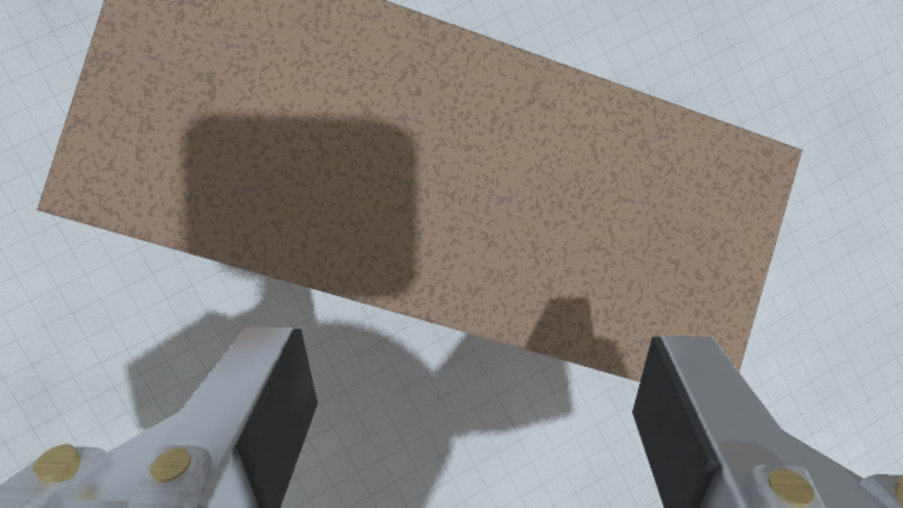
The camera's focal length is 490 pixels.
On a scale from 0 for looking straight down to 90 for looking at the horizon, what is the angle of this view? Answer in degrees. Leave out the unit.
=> 7
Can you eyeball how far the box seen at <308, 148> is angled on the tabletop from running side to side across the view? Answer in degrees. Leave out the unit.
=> 17
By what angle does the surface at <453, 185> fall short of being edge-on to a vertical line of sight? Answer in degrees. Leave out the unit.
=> 90
